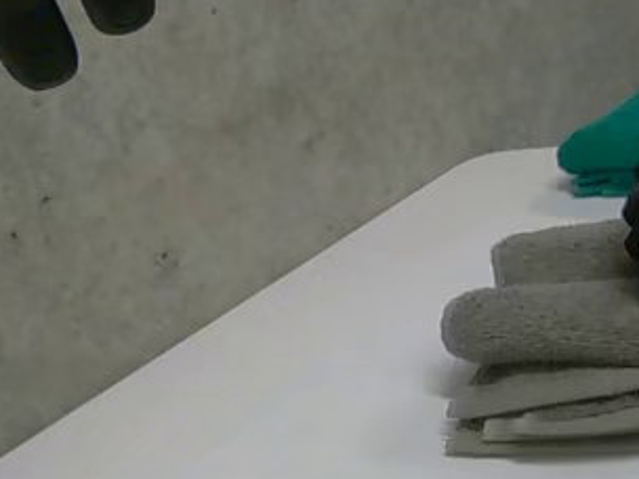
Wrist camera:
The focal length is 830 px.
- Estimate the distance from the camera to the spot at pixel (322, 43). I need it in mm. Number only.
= 867
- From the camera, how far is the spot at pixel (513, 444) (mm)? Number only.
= 429
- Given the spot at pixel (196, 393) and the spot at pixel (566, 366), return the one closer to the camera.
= spot at pixel (566, 366)
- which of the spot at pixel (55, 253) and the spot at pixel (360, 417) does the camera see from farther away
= spot at pixel (55, 253)
